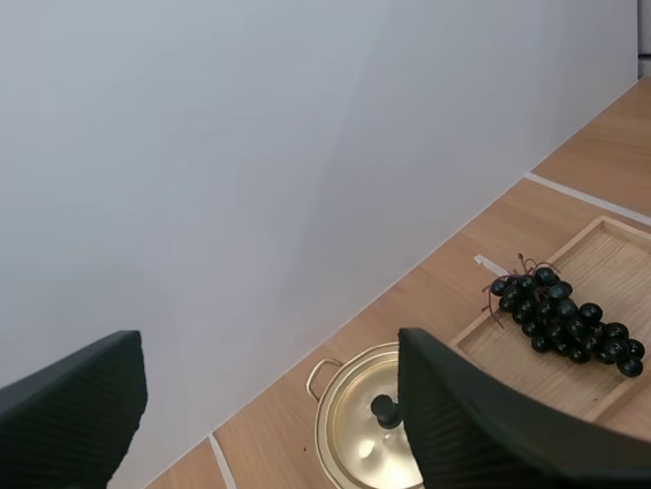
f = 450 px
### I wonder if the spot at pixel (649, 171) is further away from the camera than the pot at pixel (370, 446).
yes

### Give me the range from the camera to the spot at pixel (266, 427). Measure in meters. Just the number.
0.601

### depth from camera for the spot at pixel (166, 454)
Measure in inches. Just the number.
24.2

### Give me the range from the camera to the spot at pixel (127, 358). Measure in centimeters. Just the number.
10.4

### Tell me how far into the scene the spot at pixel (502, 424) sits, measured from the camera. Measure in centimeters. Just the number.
6.6

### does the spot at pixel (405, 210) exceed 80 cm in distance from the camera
no

